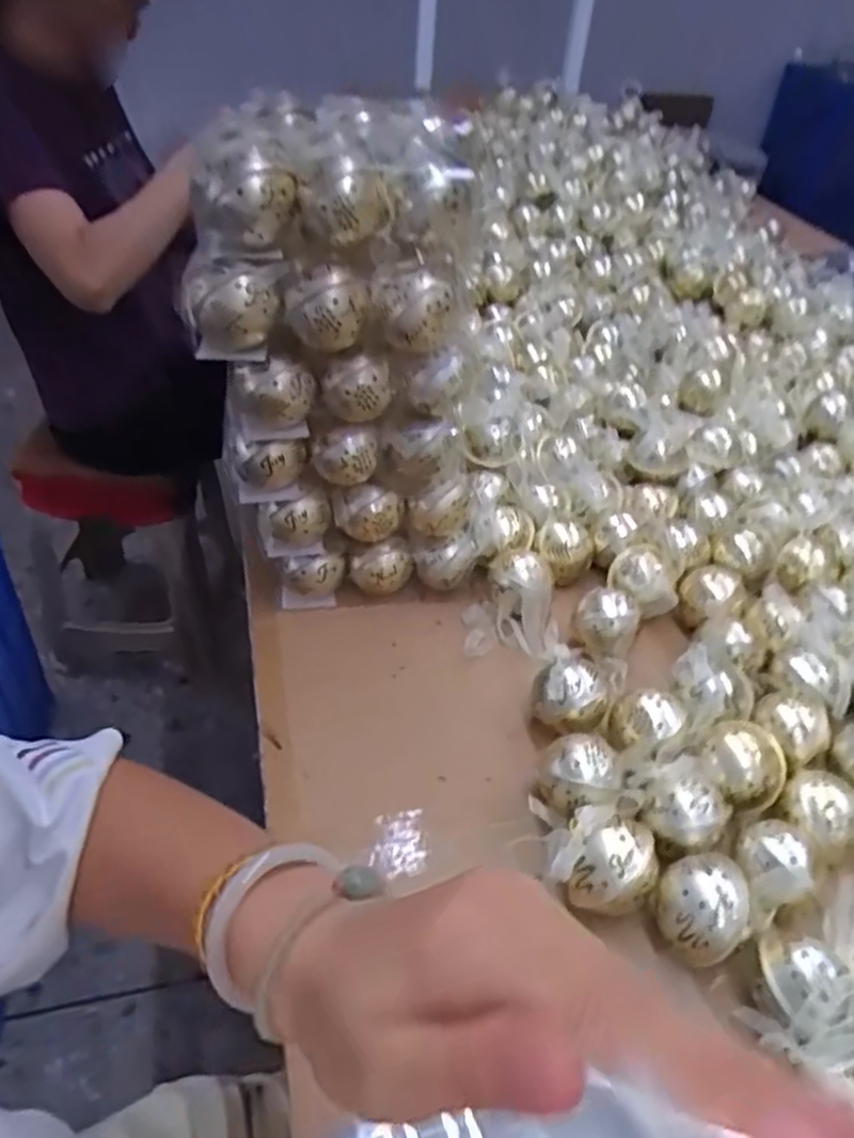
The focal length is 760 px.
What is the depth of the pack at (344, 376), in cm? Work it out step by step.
Edge pixels: (328, 96), (328, 598)
Physical size ≈ 38.1 cm
Apparent size = 598 - 96 = 502 px
Depth = focal length * physical size / apparent size = 760 * 38.1 / 502 = 57.7 cm
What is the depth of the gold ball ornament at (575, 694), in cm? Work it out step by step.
Edge pixels: (570, 654), (570, 732)
Physical size ≈ 5.8 cm
Apparent size = 732 - 654 = 78 px
Depth = focal length * physical size / apparent size = 760 * 5.8 / 78 = 56.5 cm
